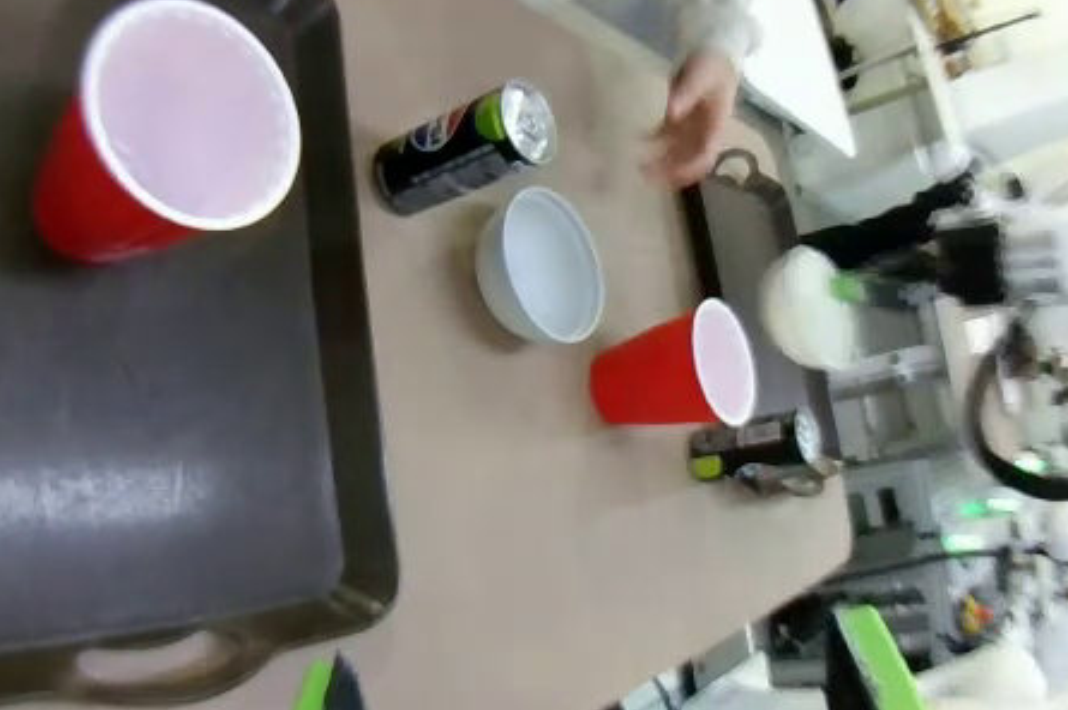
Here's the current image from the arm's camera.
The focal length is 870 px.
Side to side, the width of the red cup at (x=682, y=372) is about 0.08m.
Lengthwise, the red cup at (x=682, y=372) comes in at around 0.13m.
In reality, the dark can at (x=495, y=137) is 0.05m wide.
Between the dark can at (x=495, y=137) and the tray at (x=106, y=456), the one closer to the camera is the tray.
The scene depth at the small white bowl at (x=538, y=245) is 0.63m.
